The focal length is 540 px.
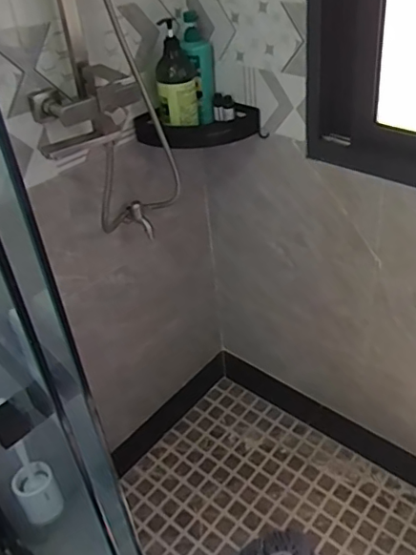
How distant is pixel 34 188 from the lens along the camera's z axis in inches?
45.11

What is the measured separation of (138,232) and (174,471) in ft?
2.303

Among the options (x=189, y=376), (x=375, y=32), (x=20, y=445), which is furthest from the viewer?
(x=189, y=376)

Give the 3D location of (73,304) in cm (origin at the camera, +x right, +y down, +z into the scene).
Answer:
(-32.0, 6.2, 134.2)

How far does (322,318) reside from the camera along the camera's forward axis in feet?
4.898

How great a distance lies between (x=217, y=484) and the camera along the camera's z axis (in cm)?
155.7

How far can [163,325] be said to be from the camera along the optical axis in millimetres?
1654

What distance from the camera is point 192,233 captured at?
1.572m

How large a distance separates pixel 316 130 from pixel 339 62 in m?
0.163

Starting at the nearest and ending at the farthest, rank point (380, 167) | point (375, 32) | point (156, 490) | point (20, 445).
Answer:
point (375, 32) → point (380, 167) → point (20, 445) → point (156, 490)

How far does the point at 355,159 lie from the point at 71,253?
68.7 cm

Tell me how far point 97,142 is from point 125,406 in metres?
0.876

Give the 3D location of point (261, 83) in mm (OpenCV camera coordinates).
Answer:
(125, -453, 1213)

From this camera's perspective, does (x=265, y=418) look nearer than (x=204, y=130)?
No

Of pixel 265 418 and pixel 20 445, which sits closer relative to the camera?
pixel 20 445

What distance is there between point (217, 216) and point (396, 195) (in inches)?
21.55

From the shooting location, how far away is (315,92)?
1142 mm

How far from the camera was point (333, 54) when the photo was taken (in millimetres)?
1081

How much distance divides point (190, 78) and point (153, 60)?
9.3 centimetres

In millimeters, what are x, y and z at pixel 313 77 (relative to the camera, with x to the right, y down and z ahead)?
(228, -434, 1120)

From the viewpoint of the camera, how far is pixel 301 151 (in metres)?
1.238

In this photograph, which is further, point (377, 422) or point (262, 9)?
point (377, 422)

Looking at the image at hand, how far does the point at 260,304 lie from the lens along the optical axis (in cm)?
160.2
